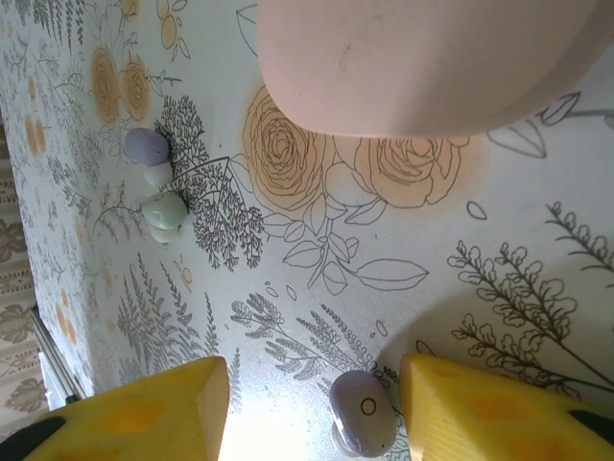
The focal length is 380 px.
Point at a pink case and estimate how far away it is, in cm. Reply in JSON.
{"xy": [432, 58], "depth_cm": 5.1}
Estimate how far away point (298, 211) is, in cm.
11.3
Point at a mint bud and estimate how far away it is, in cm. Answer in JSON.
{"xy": [165, 209], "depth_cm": 15.3}
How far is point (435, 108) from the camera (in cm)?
5.3
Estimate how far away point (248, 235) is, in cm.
13.3
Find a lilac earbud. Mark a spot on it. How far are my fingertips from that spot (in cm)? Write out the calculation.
Where the fingertips would meet: pixel (314, 373), depth: about 9.3 cm
Lilac earbud: pixel (363, 421), depth: about 9.3 cm
Forward = object depth - fingertip depth = 9.3 - 9.3 = 0.0 cm
Right of the fingertips: about 1.2 cm
Down from the fingertips: about 1.2 cm
Distance = sqrt(forward^2 + right^2 + down^2) = sqrt(0.0^2 + 1.2^2 + 1.2^2) = 1.7 cm
